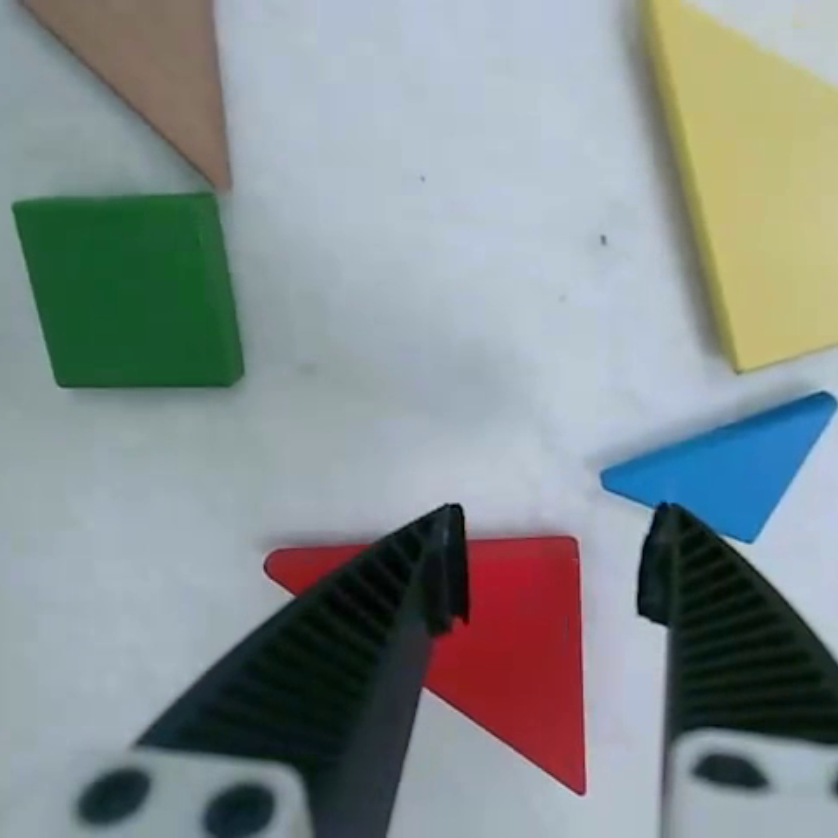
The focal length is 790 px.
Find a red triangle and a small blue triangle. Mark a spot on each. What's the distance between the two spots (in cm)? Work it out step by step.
Red triangle: pixel (514, 638), depth ~ 17.4 cm
Small blue triangle: pixel (721, 468), depth ~ 15.7 cm
Offset across the image ~ 5.6 cm
Depth offset = 17.4 - 15.7 = 1.7 cm
Distance = sqrt(offset across the image**2 + depth offset**2) = sqrt(5.6**2 + 1.7**2) = 5.9 cm
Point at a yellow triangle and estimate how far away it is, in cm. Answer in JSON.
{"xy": [816, 210], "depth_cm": 13.9}
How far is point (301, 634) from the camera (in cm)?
9.7
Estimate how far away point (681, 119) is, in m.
0.13
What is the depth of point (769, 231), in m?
0.14
